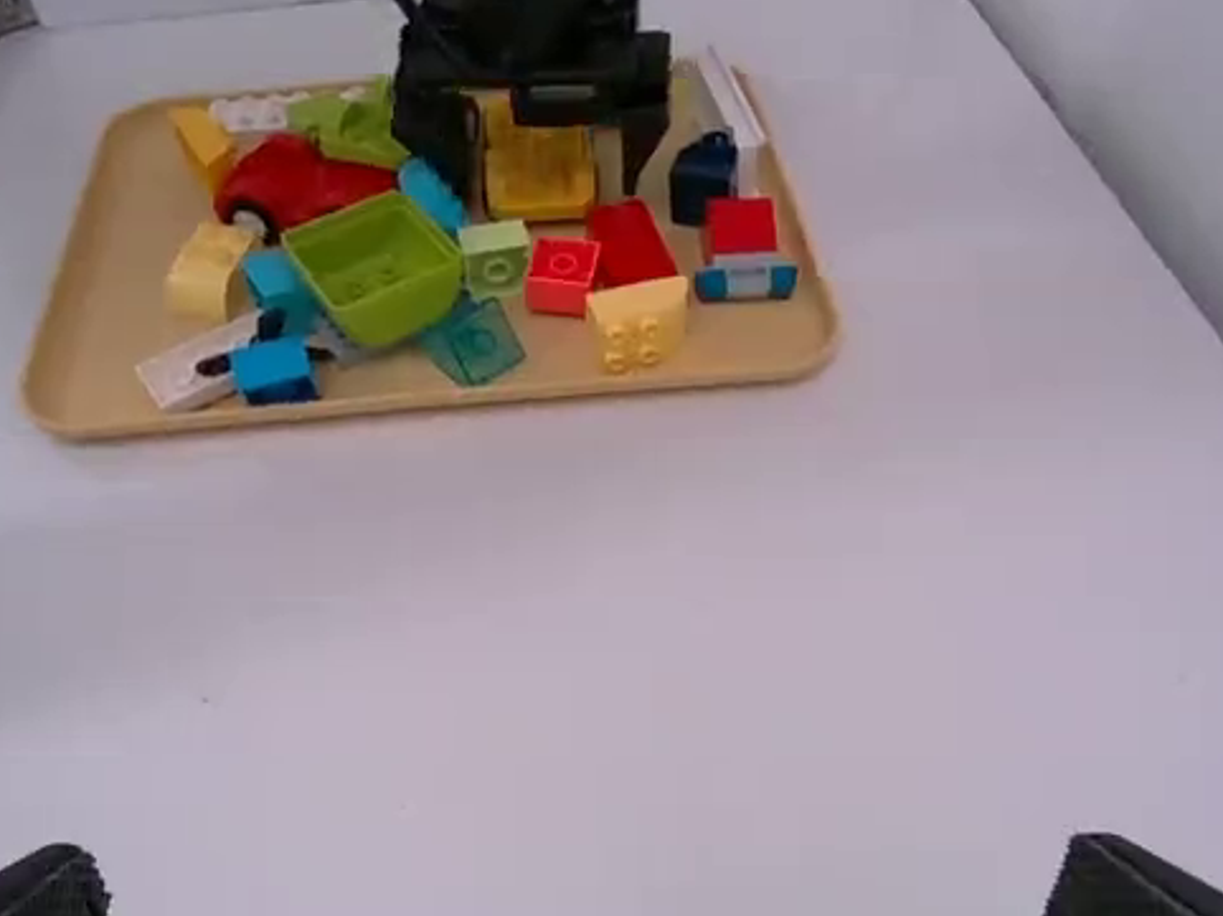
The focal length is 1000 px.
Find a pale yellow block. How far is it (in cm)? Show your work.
Pixel: (638, 323)
Edges: (598, 334), (685, 316)
Apparent span = √((685 - 598)² + (334 - 316)²) = 89 px
True span ≈ 4.1 cm
Distance = focal length · true span / apparent span = 1000 · 4.1 / 89 = 46.1 cm
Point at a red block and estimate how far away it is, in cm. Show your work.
Pixel: (562, 275)
Edges: (553, 316), (569, 236)
Apparent span = √((569 - 553)² + (316 - 236)²) = 82 px
True span ≈ 3.9 cm
Distance = focal length · true span / apparent span = 1000 · 3.9 / 82 = 47.6 cm
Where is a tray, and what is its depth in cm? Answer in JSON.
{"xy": [397, 397], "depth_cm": 44.2}
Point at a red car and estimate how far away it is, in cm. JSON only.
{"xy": [300, 178], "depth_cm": 51.0}
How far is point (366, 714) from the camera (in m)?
0.365
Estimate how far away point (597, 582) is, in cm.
39.6
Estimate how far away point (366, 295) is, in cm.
46.8
